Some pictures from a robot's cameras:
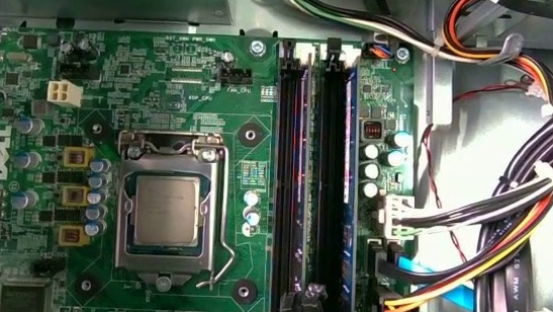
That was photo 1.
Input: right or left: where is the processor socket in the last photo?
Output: left
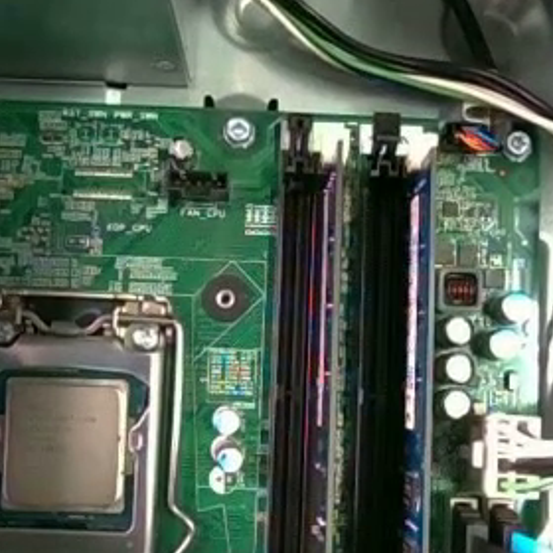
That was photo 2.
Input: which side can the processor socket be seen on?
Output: left
